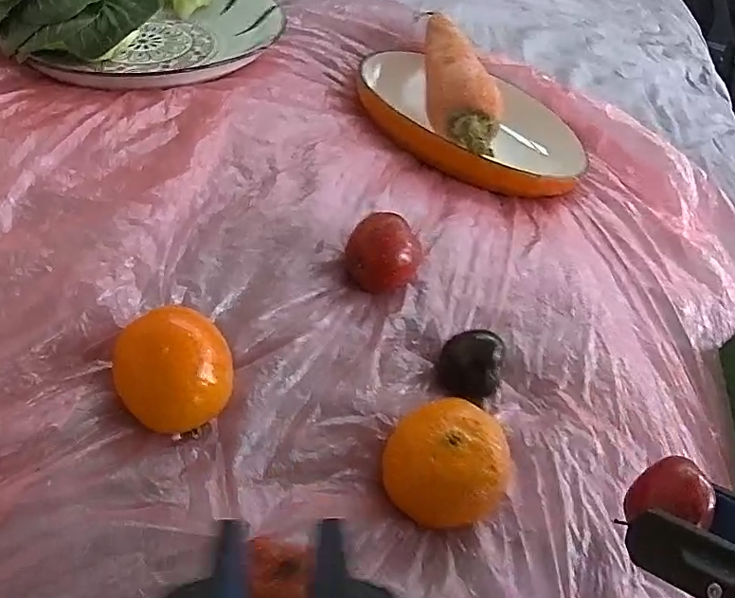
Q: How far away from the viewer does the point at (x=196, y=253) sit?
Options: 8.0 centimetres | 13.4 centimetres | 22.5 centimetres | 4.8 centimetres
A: 22.5 centimetres
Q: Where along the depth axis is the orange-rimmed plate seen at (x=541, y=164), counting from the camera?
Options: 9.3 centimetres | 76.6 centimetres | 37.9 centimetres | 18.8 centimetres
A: 37.9 centimetres
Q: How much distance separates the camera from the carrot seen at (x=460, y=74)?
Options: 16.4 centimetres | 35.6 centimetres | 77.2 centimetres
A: 35.6 centimetres
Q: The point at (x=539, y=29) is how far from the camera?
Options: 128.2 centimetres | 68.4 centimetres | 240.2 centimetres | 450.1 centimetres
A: 68.4 centimetres
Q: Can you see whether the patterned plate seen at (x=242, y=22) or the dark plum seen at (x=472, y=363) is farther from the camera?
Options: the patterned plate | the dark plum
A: the patterned plate
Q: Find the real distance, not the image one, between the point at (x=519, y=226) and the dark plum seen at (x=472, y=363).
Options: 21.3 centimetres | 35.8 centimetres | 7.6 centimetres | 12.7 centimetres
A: 12.7 centimetres
